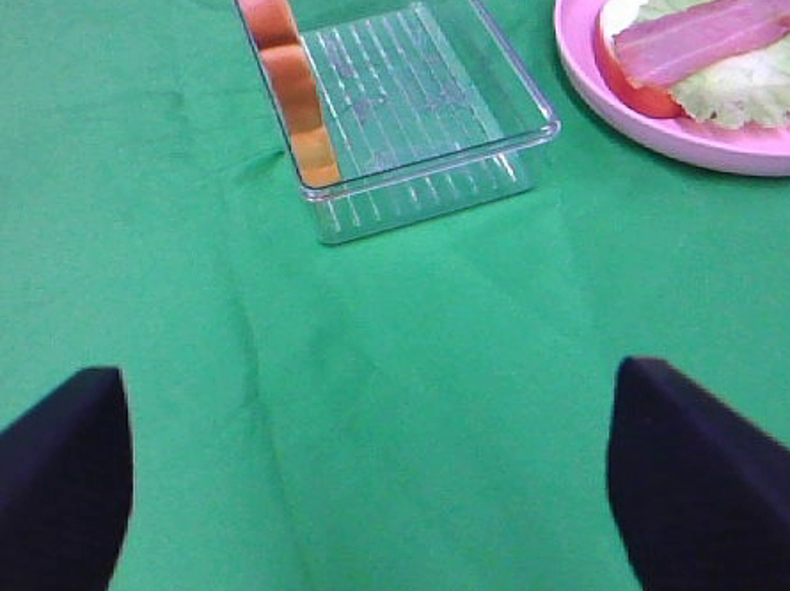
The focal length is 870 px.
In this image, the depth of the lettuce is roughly 18.7 inches.
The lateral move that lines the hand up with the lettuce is 8.9 inches right.
